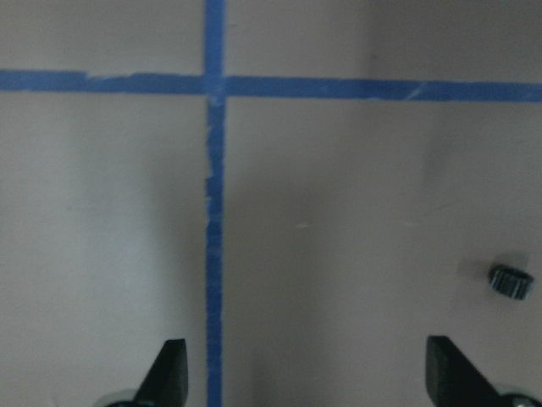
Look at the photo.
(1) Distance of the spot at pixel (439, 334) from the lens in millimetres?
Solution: 253 mm.
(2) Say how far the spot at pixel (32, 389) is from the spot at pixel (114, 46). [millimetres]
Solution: 218 mm.
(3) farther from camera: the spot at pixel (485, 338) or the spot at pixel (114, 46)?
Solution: The spot at pixel (485, 338).
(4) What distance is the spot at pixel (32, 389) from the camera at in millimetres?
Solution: 250 mm.
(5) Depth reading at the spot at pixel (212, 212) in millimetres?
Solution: 219 mm.
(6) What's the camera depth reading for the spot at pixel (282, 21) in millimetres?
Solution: 191 mm.
